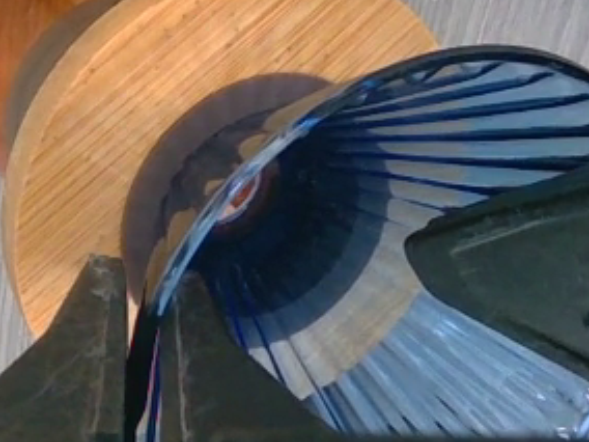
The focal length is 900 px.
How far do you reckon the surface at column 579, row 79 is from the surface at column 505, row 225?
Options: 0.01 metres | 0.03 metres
0.03 metres

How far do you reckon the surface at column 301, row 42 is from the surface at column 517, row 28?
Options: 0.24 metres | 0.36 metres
0.24 metres

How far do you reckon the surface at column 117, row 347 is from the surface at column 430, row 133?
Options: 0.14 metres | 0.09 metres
0.09 metres

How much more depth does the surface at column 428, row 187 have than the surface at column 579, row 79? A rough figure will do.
0.03 metres

